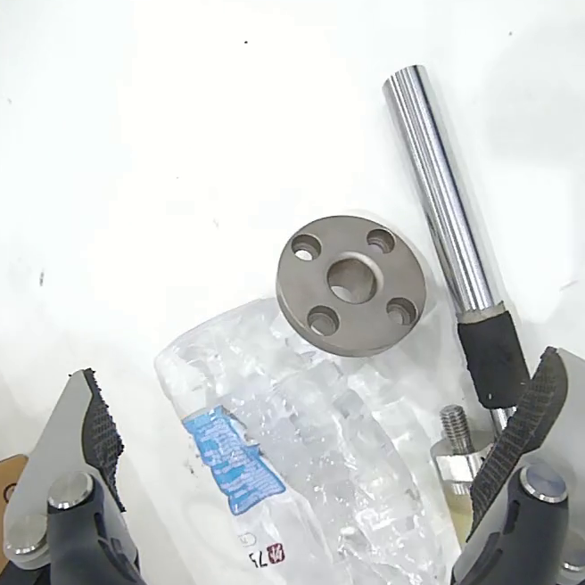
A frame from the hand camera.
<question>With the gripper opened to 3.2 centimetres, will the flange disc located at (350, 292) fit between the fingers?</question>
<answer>No</answer>
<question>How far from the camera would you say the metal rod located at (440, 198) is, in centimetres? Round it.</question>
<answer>15</answer>
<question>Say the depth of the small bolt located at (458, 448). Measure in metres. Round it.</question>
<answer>0.16</answer>
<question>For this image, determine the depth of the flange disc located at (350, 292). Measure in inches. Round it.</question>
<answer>6</answer>
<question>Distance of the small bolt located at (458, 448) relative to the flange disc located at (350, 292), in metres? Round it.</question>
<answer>0.07</answer>
